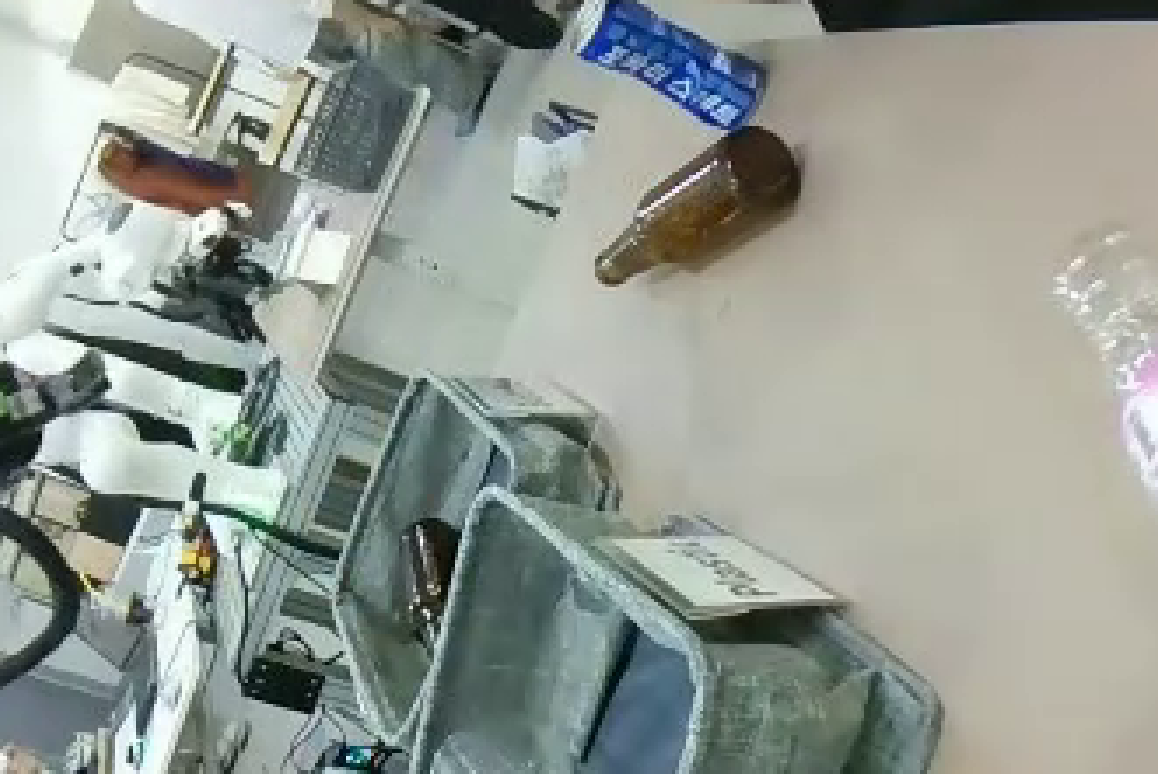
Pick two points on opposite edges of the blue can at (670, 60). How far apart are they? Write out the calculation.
True size ≈ 13.3 cm
Opposite edges: (581, 14), (758, 106)
Apparent size = √((758 - 581)² + (106 - 14)²) = 199 px
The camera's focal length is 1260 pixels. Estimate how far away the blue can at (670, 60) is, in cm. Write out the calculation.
Distance = focal length · true size / apparent size = 1260 · 13.3 / 199 = 84.2 cm
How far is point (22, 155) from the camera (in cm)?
534.0
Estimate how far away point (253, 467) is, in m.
2.430
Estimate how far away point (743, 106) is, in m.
0.809
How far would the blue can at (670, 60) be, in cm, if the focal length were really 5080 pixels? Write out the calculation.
Distance = focal length · true size / apparent size = 5080 · 13.3 / 199 = 339.5 cm
